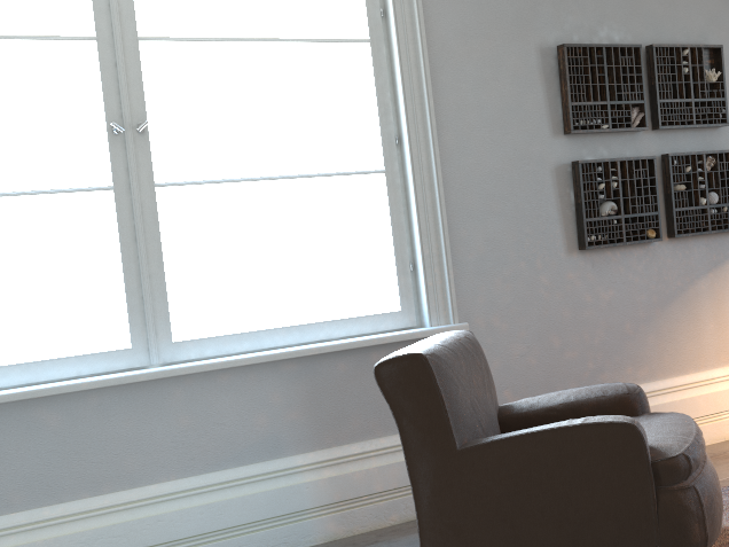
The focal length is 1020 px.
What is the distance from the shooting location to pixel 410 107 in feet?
14.2

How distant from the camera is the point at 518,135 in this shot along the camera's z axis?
4.57 meters

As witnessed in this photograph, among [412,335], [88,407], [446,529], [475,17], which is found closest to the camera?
[446,529]

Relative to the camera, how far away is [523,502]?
9.42 feet

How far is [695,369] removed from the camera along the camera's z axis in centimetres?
495

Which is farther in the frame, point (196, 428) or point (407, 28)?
point (407, 28)

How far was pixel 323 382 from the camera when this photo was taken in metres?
4.12

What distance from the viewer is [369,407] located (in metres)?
4.20

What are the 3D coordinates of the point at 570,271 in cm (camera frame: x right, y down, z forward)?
(95, -1, 466)

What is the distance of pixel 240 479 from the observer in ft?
12.9

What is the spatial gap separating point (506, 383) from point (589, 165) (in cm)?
109

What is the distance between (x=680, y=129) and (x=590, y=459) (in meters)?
2.66

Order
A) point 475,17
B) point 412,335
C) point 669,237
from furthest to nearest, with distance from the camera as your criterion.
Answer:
point 669,237, point 475,17, point 412,335

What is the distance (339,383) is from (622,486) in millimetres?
1593

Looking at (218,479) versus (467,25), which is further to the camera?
(467,25)

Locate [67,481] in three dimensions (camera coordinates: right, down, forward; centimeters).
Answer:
(-105, 73, 370)

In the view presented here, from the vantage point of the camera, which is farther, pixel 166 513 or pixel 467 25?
pixel 467 25

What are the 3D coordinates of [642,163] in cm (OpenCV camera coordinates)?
(134, -53, 481)

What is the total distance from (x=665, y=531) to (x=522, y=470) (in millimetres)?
427

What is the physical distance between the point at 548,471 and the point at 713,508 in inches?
19.5

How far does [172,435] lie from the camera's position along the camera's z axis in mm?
3861

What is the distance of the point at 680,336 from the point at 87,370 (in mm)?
2797

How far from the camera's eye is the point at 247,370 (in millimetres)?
3992
